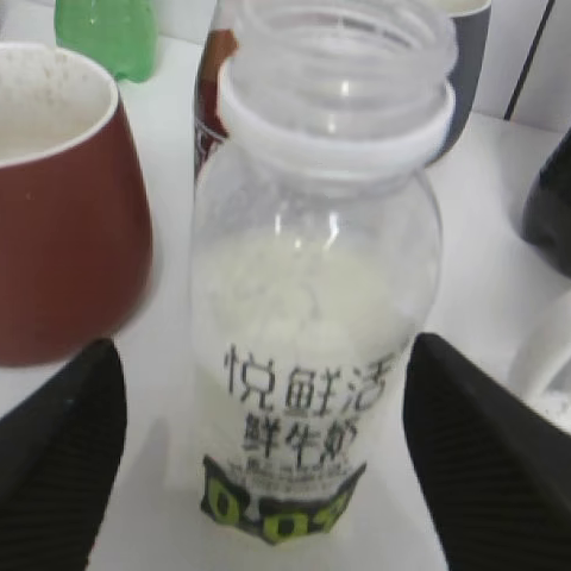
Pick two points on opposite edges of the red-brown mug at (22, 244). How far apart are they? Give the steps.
True size ≈ 10.8 cm
Opposite edges: (22, 44), (22, 364)
Size in pixels = 364 - 44 = 320 px
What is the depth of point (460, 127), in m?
0.302
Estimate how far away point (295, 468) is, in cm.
13.4
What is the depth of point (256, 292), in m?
0.106
